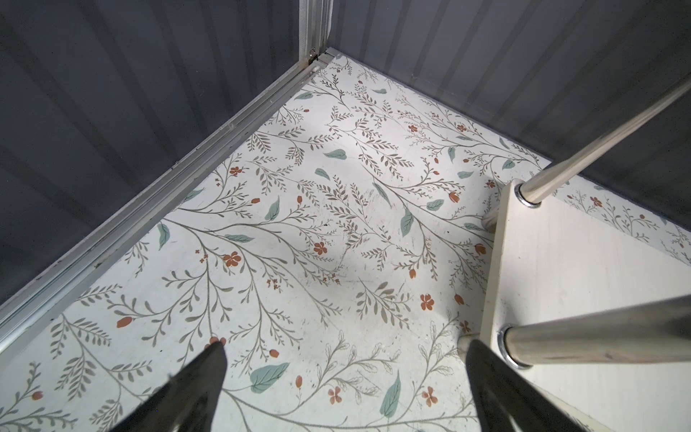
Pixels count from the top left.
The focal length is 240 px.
### Estimate how far from the lens the surface at (466, 315) is.
[a] 15 cm [b] 8 cm [c] 26 cm [d] 5 cm
c

### Guess how far the surface at (482, 78) is from the lens.
[a] 5 cm [b] 10 cm [c] 42 cm [d] 20 cm
c

### How far off is the surface at (596, 284) from whoever took this picture?
[a] 16 cm [b] 23 cm
b

### Looking at this photo, what's the depth of the surface at (430, 274)?
[a] 28 cm [b] 16 cm
a

### the depth at the surface at (384, 363)?
[a] 11 cm [b] 23 cm
b

### Depth of the surface at (89, 118) from the viewer?
[a] 23 cm [b] 14 cm
a

### How much distance separates the camera from the surface at (461, 347)?
[a] 24 cm [b] 45 cm
a

